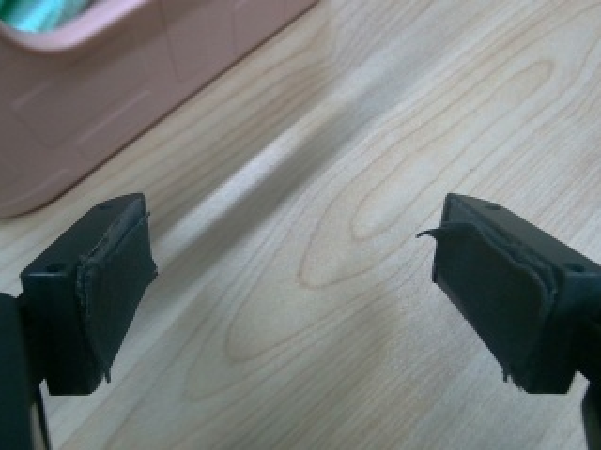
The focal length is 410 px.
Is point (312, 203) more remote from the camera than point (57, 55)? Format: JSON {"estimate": true}
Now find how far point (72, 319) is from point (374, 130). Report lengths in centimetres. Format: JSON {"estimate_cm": 11.0}
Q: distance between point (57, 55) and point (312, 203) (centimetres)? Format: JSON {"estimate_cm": 7.9}
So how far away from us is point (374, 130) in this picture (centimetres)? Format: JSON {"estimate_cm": 14.2}
